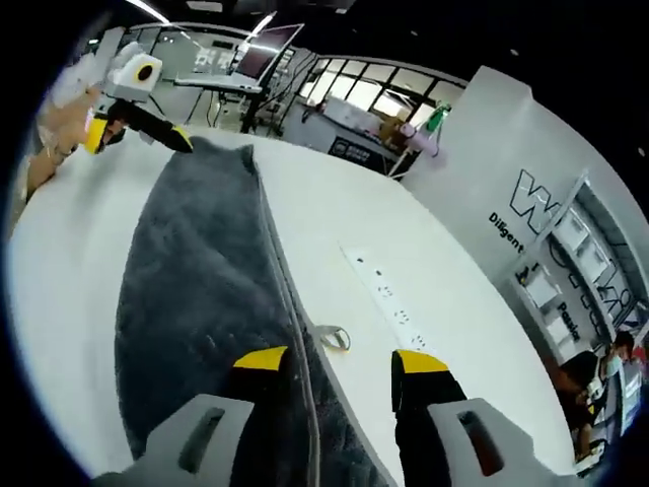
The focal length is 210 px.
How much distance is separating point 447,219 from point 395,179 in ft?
2.679

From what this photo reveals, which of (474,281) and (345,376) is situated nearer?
(345,376)

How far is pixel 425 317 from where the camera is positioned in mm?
289

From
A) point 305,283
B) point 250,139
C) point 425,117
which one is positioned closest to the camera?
point 305,283

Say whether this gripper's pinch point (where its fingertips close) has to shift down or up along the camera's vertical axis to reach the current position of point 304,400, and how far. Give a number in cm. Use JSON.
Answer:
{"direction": "down", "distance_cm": 5.3}

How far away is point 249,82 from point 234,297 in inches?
24.52

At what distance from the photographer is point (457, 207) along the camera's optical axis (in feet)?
6.971

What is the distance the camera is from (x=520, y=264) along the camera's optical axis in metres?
1.603

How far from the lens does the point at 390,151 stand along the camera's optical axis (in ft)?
7.450

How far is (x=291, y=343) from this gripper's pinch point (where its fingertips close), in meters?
0.063

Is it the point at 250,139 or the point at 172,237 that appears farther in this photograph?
the point at 250,139

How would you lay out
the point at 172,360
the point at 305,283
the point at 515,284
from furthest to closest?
the point at 515,284 > the point at 305,283 > the point at 172,360

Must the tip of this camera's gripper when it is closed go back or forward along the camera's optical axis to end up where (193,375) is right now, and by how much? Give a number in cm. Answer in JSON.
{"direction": "back", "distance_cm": 2.5}

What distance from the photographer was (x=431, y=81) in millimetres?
2603

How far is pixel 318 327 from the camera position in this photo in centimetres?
19.6

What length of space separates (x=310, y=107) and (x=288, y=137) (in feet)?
1.811

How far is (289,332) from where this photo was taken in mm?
171

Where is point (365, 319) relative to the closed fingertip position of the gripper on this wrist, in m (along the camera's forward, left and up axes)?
(0.105, -0.022, -0.017)

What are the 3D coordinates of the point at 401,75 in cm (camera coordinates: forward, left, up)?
(302.6, -129.3, 356.1)

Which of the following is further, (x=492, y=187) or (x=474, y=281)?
(x=492, y=187)

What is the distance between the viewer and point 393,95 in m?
3.249

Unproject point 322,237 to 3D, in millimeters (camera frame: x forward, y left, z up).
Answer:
(306, 19, 23)

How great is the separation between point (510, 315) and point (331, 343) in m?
0.684

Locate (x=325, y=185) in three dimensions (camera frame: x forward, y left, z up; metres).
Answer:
(0.458, 0.024, 0.153)

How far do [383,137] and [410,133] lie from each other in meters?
0.648

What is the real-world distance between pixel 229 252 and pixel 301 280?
82 millimetres

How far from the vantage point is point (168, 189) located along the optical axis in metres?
0.204
